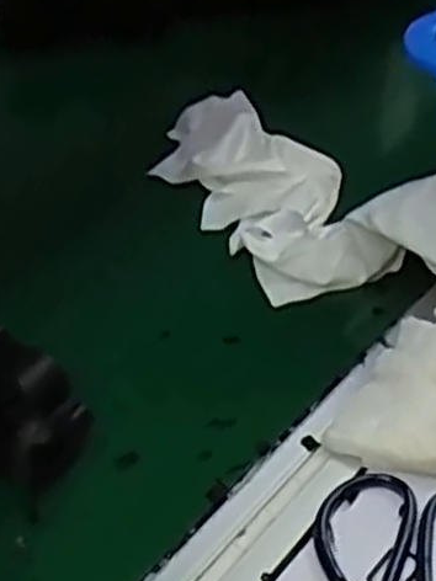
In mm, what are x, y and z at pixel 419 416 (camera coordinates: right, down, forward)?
(93, 58, 402)

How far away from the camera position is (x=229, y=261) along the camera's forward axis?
1.787 feet

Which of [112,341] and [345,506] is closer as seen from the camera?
[345,506]

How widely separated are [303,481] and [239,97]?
355mm

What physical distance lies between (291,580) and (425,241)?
0.206 meters

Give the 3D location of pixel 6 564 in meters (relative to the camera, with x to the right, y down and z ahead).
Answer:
(-0.092, 0.120, 0.383)

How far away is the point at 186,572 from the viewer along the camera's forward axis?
36.7 centimetres

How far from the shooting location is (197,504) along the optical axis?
399 mm

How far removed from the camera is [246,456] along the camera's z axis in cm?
41.9

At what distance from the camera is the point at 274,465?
41.0 cm

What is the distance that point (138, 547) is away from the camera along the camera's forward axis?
0.383 metres

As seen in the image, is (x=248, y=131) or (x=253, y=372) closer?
(x=253, y=372)

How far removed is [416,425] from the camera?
400 mm

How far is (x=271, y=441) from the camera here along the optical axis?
1.389 feet

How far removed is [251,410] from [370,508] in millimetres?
91

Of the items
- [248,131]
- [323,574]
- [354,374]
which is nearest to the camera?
[323,574]

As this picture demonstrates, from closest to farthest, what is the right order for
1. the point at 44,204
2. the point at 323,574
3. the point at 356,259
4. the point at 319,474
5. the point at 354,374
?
the point at 323,574 < the point at 319,474 < the point at 354,374 < the point at 356,259 < the point at 44,204

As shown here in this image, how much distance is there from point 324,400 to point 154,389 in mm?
88

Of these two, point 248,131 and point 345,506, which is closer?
point 345,506

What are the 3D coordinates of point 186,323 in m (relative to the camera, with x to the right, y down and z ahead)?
(-0.017, 0.019, 0.503)

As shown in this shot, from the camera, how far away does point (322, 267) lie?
52.0 centimetres

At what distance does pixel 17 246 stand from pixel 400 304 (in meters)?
0.353

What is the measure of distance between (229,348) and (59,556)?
0.156m
